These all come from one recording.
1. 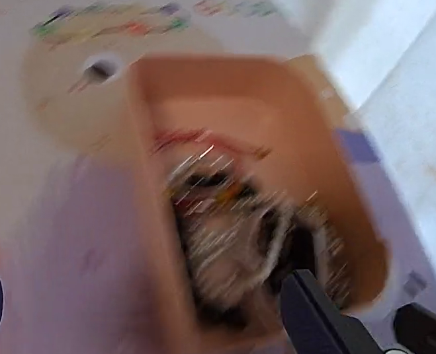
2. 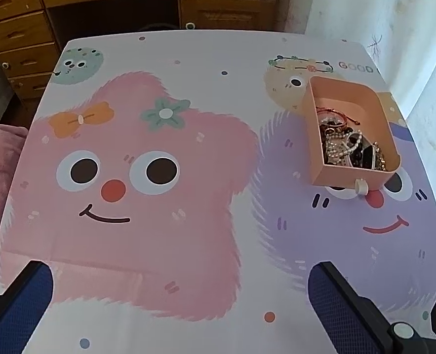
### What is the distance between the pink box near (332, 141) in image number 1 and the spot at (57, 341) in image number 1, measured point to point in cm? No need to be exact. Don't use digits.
Twenty centimetres.

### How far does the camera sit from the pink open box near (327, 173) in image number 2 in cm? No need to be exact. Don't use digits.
Thirty-eight centimetres.

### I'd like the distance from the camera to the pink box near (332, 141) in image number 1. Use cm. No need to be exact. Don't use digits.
Twenty-six centimetres.

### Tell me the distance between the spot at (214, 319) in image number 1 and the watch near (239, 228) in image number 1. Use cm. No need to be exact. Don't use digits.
Five centimetres.

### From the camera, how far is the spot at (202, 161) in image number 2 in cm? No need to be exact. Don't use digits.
Forty-two centimetres.

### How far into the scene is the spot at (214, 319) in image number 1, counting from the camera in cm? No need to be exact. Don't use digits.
Twenty-one centimetres.

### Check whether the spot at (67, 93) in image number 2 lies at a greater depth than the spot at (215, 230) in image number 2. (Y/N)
Y.

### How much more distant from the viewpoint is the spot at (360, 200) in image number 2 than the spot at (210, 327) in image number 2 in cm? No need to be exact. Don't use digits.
Nine centimetres.

